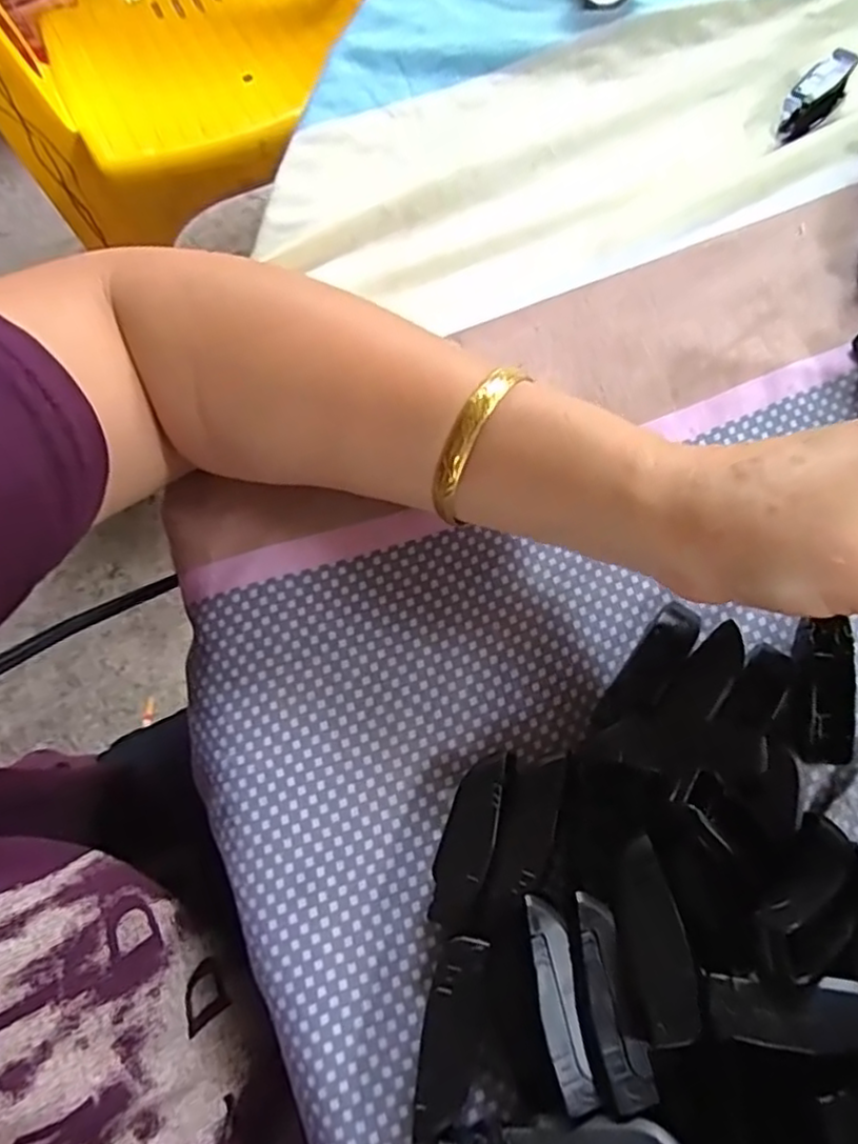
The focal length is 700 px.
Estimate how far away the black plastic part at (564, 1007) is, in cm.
20.0
